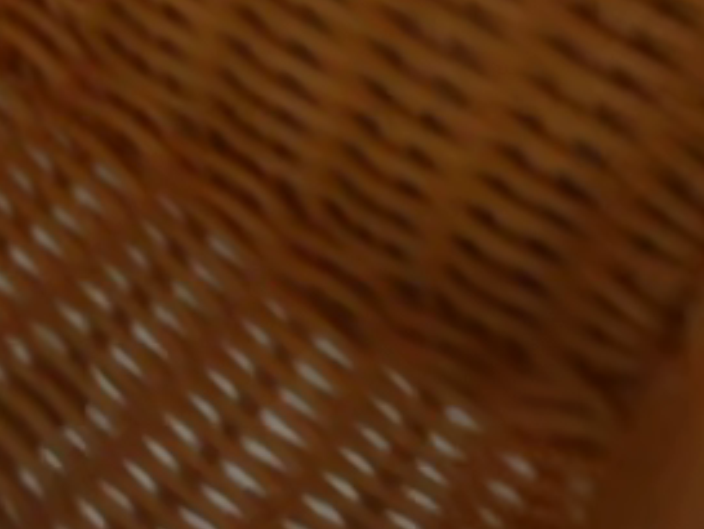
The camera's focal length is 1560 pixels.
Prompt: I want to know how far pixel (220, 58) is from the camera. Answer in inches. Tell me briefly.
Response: The depth of pixel (220, 58) is 9.8 in.

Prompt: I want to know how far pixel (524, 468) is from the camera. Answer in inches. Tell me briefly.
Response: The depth of pixel (524, 468) is 8.9 in.

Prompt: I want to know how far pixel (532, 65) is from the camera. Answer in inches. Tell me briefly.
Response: The depth of pixel (532, 65) is 8.9 in.

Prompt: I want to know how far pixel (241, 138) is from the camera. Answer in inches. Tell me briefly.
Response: The depth of pixel (241, 138) is 9.9 in.

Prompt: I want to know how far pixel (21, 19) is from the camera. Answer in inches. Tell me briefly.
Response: The depth of pixel (21, 19) is 10.4 in.

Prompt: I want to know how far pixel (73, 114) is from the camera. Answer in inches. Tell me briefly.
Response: The depth of pixel (73, 114) is 10.2 in.

